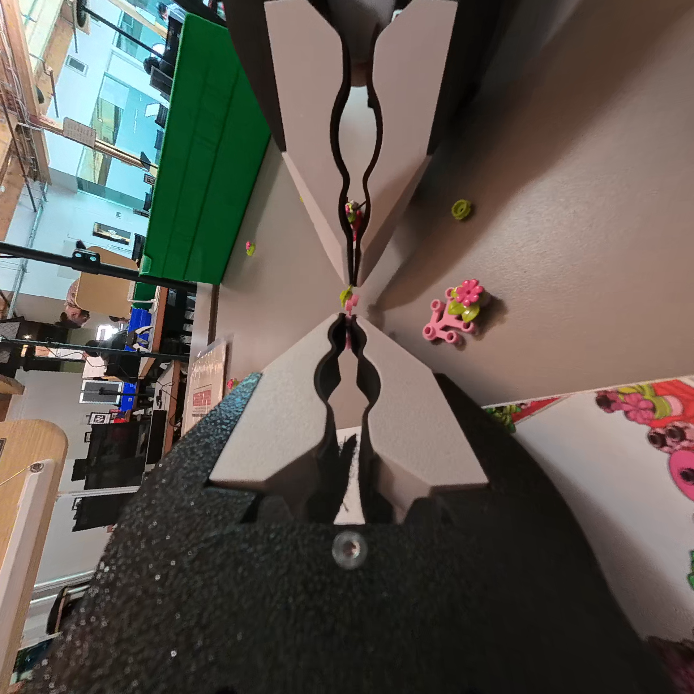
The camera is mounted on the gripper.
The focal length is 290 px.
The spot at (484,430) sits 0.076 meters from the camera.
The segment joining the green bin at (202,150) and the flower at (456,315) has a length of 0.366 meters.
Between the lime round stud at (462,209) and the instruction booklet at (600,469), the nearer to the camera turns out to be the instruction booklet.
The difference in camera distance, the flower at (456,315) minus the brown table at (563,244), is 0.024 meters.
